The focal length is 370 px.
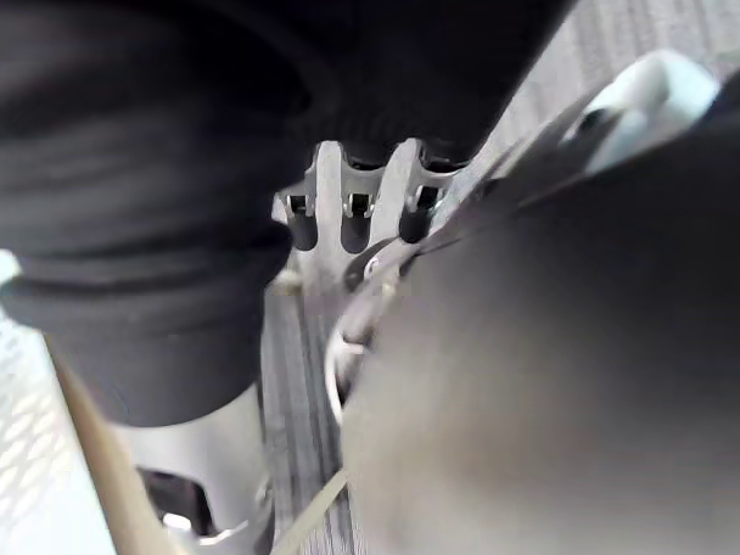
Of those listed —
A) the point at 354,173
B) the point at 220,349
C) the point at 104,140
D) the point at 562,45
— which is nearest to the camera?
the point at 104,140

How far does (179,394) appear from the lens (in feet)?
0.195

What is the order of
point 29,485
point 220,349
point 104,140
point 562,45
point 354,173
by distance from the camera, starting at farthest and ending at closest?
point 562,45, point 29,485, point 354,173, point 220,349, point 104,140

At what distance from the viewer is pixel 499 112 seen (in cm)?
8.3

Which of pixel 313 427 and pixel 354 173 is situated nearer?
pixel 354 173

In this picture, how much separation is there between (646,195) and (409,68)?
4.5cm

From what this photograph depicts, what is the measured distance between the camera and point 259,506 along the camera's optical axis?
3.13 inches

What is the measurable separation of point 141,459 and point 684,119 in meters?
0.189

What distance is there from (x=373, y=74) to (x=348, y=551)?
0.726 metres

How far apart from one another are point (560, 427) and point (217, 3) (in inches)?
2.73

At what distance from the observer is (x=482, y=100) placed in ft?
0.242

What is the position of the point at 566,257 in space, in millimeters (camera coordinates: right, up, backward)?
(35, 3, -67)

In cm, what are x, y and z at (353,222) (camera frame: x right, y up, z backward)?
(-0.8, 2.7, -17.9)

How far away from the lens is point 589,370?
0.054 m

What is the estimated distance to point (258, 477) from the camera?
7.8 centimetres

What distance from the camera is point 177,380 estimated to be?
5.8cm

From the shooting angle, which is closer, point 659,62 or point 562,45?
point 659,62

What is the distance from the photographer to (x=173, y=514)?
68 millimetres

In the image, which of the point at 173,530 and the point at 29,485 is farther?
the point at 29,485

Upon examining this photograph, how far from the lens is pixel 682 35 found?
21.02 inches

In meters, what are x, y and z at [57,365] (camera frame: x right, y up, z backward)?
(-0.216, -0.061, -0.242)

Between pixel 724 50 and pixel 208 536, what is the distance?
77.7 cm
